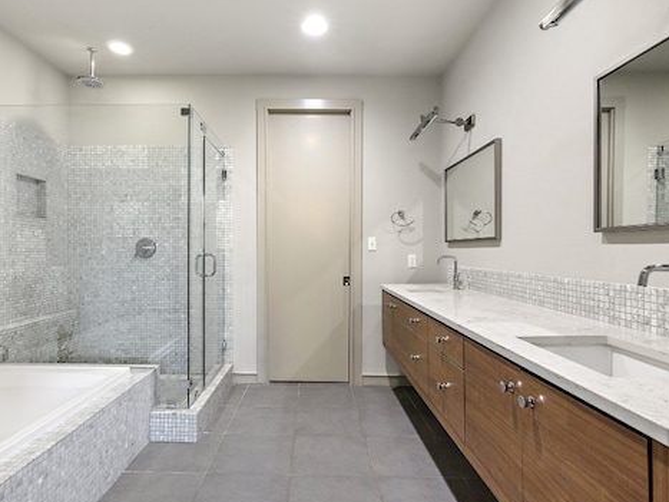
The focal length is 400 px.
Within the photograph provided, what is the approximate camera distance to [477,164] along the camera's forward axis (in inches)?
105

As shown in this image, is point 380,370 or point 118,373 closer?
point 118,373

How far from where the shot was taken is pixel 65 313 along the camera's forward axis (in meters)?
2.59

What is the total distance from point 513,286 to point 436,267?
119cm

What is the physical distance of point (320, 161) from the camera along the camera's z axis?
3341 millimetres

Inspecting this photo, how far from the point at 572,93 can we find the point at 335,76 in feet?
6.57

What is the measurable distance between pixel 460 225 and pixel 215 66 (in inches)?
88.3

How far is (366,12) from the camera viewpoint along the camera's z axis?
2461mm

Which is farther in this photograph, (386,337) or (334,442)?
(386,337)

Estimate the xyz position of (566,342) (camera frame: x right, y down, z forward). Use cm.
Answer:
(73, 29, 131)

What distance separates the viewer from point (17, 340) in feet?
7.80

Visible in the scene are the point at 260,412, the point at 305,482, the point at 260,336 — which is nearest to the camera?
the point at 305,482

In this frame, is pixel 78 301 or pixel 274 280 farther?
pixel 274 280

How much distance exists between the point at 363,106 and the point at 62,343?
284 centimetres

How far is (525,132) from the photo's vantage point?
2.13m

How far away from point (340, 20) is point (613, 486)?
2630 millimetres

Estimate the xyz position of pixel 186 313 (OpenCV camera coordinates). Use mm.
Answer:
(-987, 417, 2590)

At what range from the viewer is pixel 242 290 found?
10.7ft

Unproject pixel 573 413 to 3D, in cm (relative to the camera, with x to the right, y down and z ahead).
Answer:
(51, 35, 88)

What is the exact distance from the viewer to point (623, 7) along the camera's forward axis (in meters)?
1.48

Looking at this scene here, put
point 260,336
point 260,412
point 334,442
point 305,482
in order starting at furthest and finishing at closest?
point 260,336, point 260,412, point 334,442, point 305,482

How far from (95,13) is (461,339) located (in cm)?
277

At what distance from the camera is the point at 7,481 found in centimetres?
117
